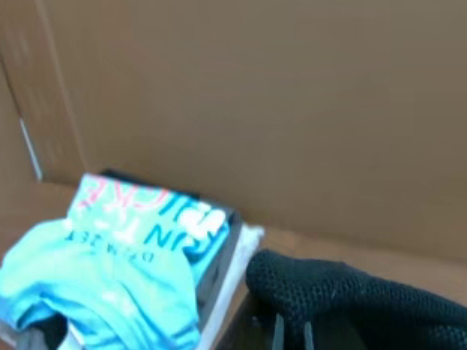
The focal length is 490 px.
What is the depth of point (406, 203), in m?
0.749
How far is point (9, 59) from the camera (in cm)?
72.4
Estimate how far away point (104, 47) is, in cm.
67.5
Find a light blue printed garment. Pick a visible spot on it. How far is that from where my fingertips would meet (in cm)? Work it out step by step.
Where the fingertips would meet: at (291, 291), depth ≈ 9.5 cm
Light blue printed garment: at (105, 266), depth ≈ 56.9 cm
Ahead = object depth − fingertip depth = 56.9 − 9.5 = 47.4 cm
Right of the fingertips ≈ -22.2 cm
Down from the fingertips ≈ 14.0 cm
Straight-line distance = √(ahead² + right² + down²) = √(47.4² + (-22.2)² + 14.0²) = 54.2 cm
